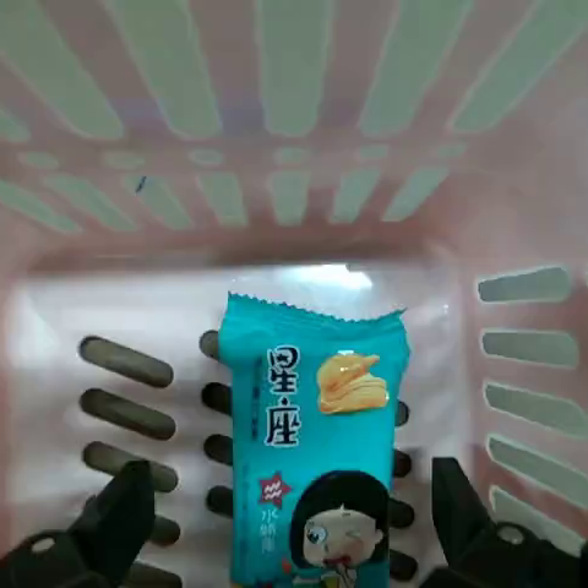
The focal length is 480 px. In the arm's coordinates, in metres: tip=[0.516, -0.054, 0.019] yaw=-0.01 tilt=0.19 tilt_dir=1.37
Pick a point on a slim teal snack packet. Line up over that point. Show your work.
Slim teal snack packet: pixel (310, 455)
Spot straight below the gripper: (296, 462)
Gap right in the picture ≈ 0.005 m
Gap up in the picture ≈ 0.009 m
Picture right, in the arm's axes = (cos(yaw), sin(yaw)) = (cos(-0.01), sin(-0.01)) = (1.000, -0.010)
Picture up, in the arm's axes = (-sin(yaw), cos(yaw)) = (0.010, 1.000)
Move = gap right · picture right + gap up · picture up = 0.005 · (1.000, -0.010) + 0.009 · (0.010, 1.000) = (0.005, 0.009) m
Target = tip + move = (0.516, -0.054) + (0.005, 0.009) = (0.521, -0.045) m
Length of the move = √(0.005² + 0.009²) = 0.010 m
Lined up already (within 0.02 m)? 0.010 < 0.02, so yes
